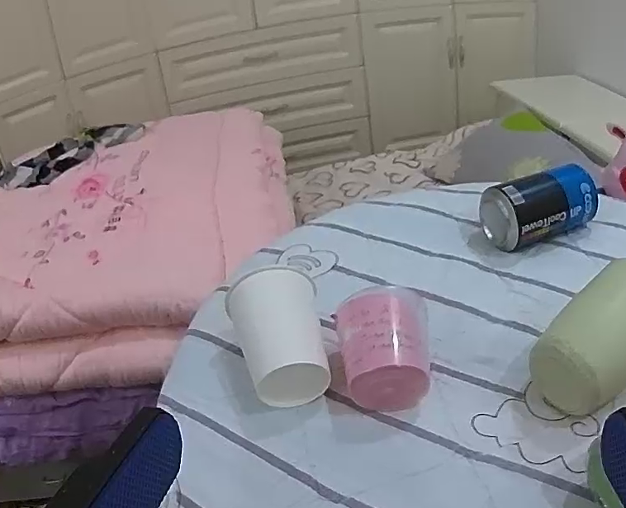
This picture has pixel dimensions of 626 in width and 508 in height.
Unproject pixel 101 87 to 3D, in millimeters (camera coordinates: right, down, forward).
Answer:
(-841, -641, 1799)

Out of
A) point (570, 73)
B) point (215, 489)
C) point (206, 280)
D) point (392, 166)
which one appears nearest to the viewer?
point (215, 489)

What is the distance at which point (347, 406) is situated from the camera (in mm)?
345

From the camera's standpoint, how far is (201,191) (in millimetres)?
1087

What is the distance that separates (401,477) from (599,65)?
1.806m

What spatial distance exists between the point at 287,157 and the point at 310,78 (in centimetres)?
33.9

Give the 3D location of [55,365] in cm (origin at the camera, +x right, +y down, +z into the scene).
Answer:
(-47.0, 19.4, 82.0)

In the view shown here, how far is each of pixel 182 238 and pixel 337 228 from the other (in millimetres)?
474

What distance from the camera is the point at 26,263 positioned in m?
0.905

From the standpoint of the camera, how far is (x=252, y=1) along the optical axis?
173.7cm

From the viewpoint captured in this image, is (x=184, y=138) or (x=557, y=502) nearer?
(x=557, y=502)

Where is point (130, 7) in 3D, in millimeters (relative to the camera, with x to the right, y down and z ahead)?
(-712, -914, 1671)

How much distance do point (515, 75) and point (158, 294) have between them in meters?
1.860

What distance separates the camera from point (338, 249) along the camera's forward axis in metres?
0.506

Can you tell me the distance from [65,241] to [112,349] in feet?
0.923

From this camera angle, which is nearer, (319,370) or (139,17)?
(319,370)

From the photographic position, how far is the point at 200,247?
91.2 cm

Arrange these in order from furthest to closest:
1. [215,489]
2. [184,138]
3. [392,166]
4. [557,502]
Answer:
[392,166], [184,138], [215,489], [557,502]

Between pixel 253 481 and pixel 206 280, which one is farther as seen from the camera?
pixel 206 280

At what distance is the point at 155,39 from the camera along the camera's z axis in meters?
1.752

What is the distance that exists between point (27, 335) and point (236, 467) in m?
0.675

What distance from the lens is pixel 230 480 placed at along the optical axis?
0.306 metres

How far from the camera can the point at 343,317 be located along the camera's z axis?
0.352 metres
